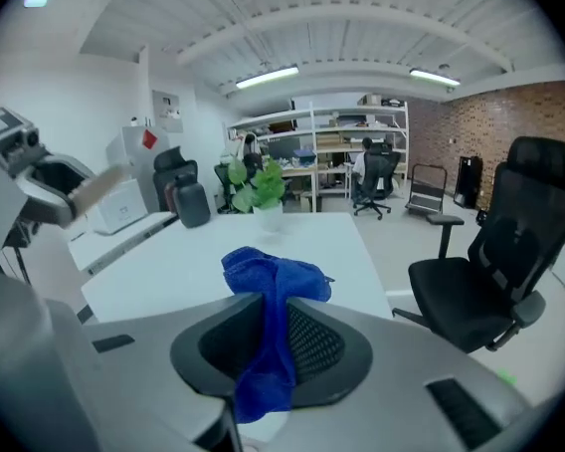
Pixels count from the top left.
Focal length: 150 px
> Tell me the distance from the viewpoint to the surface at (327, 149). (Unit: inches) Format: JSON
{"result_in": 106.1}
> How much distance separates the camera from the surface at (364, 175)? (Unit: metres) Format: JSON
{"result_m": 1.934}
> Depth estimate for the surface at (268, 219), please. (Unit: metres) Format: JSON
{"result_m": 0.451}
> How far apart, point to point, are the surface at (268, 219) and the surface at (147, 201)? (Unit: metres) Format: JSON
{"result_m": 1.360}
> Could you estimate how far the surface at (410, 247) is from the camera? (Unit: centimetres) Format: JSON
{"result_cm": 143.2}
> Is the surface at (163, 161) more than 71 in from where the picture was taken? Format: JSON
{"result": false}
